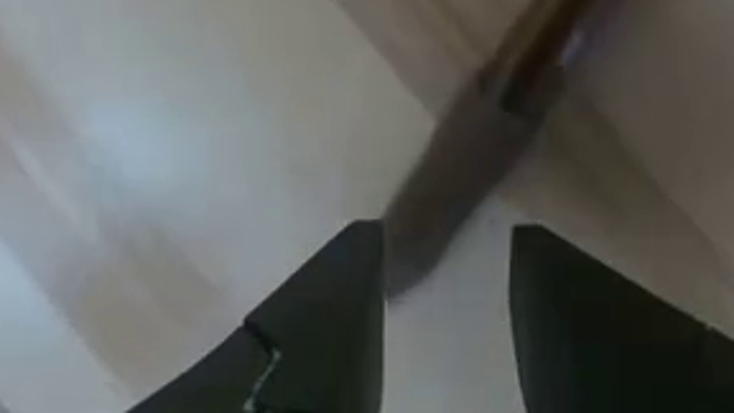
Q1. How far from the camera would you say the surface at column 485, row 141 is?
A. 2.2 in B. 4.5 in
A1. B.

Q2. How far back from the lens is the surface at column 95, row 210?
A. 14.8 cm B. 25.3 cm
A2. A.

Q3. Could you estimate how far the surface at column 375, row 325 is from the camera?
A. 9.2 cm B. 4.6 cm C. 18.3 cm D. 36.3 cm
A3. A.

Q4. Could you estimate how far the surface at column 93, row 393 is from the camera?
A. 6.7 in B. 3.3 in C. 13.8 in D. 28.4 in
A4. A.

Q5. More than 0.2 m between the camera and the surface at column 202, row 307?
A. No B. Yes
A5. A.

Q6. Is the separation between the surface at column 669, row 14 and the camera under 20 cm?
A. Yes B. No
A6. A.

